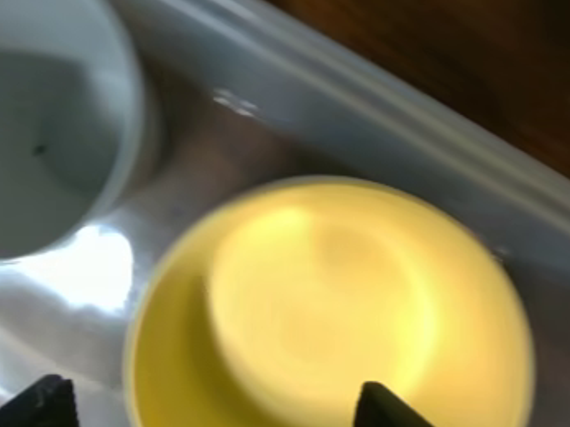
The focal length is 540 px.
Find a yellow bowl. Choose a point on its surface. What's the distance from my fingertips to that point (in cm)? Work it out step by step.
Where the fingertips would meet: at (207, 423), depth: about 9.5 cm
Yellow bowl: at (329, 289), depth: about 20.2 cm
Ahead = object depth - fingertip depth = 20.2 - 9.5 = 10.7 cm
Right of the fingertips: about 4.6 cm
Down from the fingertips: about -1.1 cm
Total distance = sqrt(ahead^2 + right^2 + down^2) = sqrt(10.7^2 + 4.6^2 + (-1.1)^2) = 11.7 cm
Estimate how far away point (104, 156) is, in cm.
21.7
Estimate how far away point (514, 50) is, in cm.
20.5
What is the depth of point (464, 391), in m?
0.18
